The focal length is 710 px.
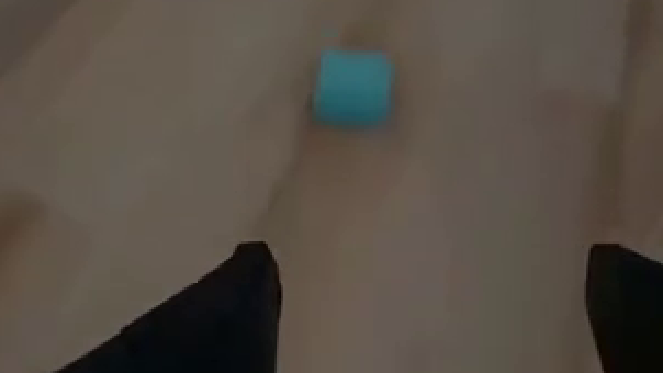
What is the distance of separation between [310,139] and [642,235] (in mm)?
147

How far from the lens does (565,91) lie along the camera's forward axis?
13.23 inches

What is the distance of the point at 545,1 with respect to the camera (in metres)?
0.370

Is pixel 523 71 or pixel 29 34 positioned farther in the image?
pixel 523 71

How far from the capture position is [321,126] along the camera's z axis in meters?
0.296

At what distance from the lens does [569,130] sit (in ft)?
1.059

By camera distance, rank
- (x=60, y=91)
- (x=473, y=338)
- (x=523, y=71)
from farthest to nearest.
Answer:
(x=523, y=71), (x=60, y=91), (x=473, y=338)

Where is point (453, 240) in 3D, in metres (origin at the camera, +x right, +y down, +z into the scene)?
(0.048, 0.021, 0.279)

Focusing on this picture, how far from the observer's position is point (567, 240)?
0.948 ft

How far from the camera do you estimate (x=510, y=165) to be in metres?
0.304

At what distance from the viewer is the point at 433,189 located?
0.289 m

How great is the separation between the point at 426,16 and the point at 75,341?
21.5 centimetres

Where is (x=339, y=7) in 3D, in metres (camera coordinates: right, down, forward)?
(0.004, -0.085, 0.336)

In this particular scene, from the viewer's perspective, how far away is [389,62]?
0.323 metres

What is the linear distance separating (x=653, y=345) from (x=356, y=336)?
170 millimetres

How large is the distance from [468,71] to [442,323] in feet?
0.423

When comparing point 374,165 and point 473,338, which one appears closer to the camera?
point 473,338

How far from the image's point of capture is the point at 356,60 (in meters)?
0.295

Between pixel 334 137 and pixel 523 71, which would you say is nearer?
pixel 334 137

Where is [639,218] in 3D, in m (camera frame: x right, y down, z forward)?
(0.135, 0.014, 0.302)

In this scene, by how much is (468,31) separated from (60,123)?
0.627ft

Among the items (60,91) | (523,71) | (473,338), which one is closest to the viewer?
(473,338)

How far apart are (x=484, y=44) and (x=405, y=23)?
40mm
